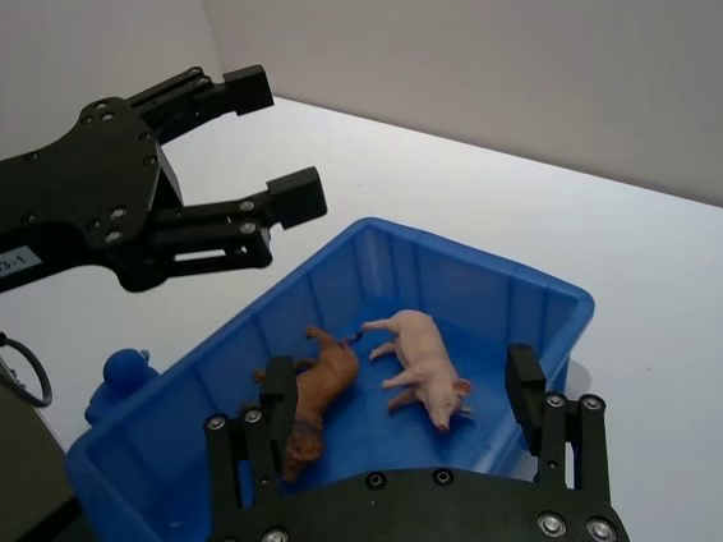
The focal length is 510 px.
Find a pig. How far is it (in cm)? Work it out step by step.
Location: (432, 381)
Edge pixels: (383, 385), (448, 360)
Apparent size = √((448 - 383)² + (385 - 360)²) = 70 px
Physical size ≈ 4.4 cm
Depth = focal length × physical size / apparent size = 510 × 4.4 / 70 = 32.1 cm
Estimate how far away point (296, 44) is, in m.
0.72
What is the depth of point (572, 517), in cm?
10.1
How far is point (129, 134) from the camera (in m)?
0.20
